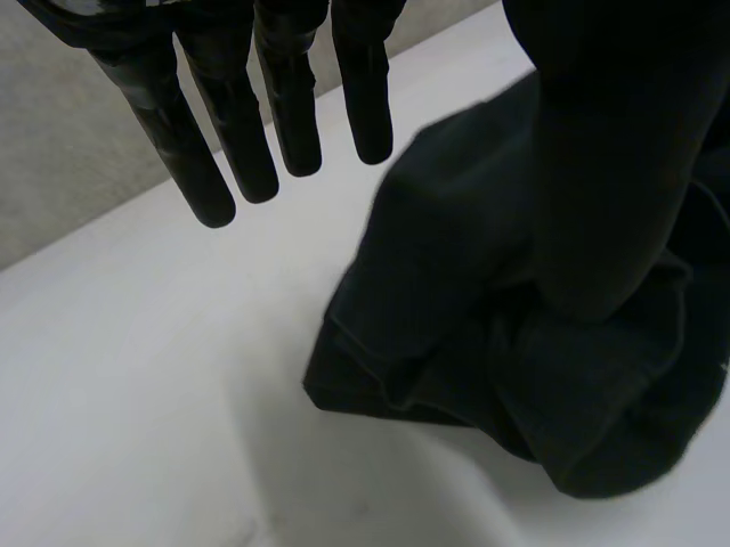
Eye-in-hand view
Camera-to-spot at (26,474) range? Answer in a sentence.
The spot at (26,474) appears at a camera distance of 28.5 cm.
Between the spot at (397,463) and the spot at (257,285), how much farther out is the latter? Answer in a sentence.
Behind the spot at (397,463), at a greater camera distance, sits the spot at (257,285), by 13.8 cm.
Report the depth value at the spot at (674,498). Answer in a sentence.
Along the camera's viewing axis, the spot at (674,498) is 16.2 cm out.
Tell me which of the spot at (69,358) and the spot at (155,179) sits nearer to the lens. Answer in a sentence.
In the comparison between the spot at (69,358) and the spot at (155,179), the closer to the camera is the spot at (69,358).
